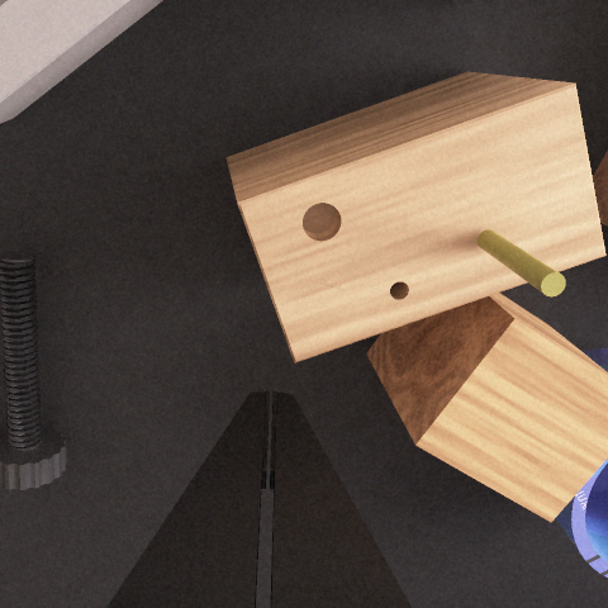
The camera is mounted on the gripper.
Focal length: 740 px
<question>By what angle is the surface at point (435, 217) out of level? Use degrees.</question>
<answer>roughly 0°</answer>
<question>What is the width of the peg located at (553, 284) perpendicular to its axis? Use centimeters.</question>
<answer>roughly 0.4 cm</answer>
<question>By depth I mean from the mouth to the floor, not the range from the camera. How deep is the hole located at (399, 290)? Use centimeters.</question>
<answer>roughly 0.8 cm</answer>
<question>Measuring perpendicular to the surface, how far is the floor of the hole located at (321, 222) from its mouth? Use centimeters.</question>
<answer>roughly 0.7 cm</answer>
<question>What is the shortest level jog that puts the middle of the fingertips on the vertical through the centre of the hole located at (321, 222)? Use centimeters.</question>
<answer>roughly 5.1 cm</answer>
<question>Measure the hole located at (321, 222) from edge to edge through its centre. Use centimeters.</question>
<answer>roughly 0.8 cm</answer>
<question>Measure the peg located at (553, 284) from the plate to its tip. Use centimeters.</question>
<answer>roughly 3.1 cm</answer>
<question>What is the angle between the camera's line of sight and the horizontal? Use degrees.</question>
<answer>roughly 69°</answer>
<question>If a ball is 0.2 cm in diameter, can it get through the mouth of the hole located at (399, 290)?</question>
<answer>yes</answer>
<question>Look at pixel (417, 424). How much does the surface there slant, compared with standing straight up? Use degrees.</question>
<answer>roughly 0°</answer>
